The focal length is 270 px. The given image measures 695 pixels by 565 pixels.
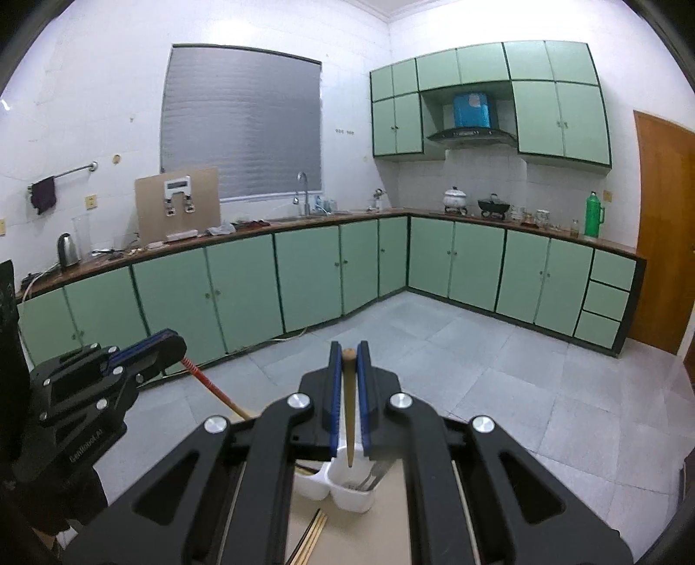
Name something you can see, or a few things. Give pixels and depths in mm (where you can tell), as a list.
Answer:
- metal utensil [374, 478]
- grey tiled floor [478, 370]: 1392 mm
- plain wooden chopstick [350, 413]

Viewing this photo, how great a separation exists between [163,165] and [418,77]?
233.0 cm

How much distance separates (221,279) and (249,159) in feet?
3.425

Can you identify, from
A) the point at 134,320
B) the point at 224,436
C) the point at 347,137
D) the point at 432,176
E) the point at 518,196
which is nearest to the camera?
the point at 224,436

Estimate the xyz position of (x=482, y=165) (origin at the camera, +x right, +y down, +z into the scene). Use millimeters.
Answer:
(1295, -1152, 2158)

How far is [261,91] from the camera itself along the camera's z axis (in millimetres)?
1679

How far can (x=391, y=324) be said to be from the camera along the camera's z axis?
1.995 m

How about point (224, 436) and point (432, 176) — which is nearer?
point (224, 436)

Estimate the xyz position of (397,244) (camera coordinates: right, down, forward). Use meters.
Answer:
(0.448, -0.368, 2.383)

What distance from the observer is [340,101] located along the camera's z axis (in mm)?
2188

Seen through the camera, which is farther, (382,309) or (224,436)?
(382,309)

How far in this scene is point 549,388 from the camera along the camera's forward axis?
3.660 ft

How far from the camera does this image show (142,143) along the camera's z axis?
1.228 metres

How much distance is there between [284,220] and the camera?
6.312 feet

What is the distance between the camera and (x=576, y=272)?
1.358m

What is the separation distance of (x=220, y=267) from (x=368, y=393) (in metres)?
1.494

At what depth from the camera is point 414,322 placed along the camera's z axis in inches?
79.54

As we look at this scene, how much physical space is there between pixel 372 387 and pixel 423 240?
2.403 metres
